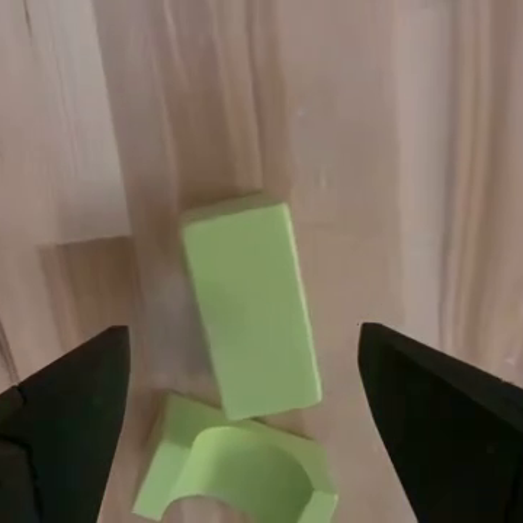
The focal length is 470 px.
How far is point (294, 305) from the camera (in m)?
0.136
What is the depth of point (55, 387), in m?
0.074
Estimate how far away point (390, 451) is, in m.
0.092
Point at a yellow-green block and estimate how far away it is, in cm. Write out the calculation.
Position in the image: (240, 244)
Edge pixels: (201, 316), (304, 296)
Span in pixels = √((304 − 201)² + (316 − 296)²) = 105 px
True span ≈ 3.0 cm
Depth = focal length × true span / span in pixels = 470 × 3.0 / 105 = 13.4 cm
